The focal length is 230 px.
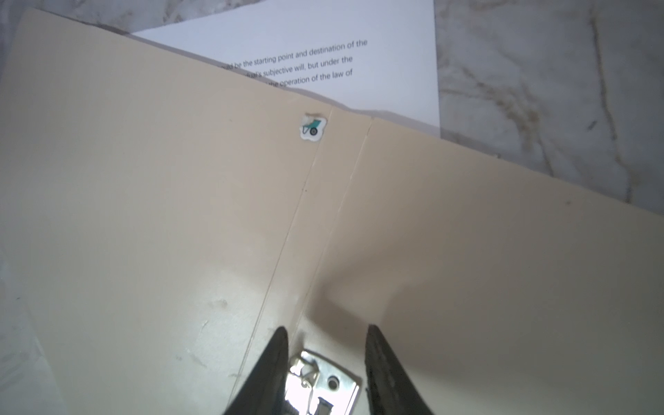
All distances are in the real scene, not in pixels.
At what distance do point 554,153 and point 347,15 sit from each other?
11.0cm

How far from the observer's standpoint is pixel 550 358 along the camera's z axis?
9.0cm

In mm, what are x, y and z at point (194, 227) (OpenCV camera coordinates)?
(-71, 11, 124)

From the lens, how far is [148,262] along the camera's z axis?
130mm

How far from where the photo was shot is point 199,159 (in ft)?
0.409

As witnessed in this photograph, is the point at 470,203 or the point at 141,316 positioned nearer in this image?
the point at 470,203

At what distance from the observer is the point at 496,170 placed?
97mm

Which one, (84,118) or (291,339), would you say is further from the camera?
(84,118)

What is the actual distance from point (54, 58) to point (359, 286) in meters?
0.238

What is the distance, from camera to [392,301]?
0.336 ft

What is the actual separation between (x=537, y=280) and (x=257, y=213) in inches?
4.84

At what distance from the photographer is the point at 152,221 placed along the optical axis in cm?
13.0

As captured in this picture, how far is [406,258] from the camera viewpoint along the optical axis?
0.102 metres

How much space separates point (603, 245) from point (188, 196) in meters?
0.185

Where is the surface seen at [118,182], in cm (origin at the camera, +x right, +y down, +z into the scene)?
(-12.3, -1.3, 13.7)

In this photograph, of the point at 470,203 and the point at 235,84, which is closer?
the point at 470,203

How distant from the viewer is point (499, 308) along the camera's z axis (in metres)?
0.094
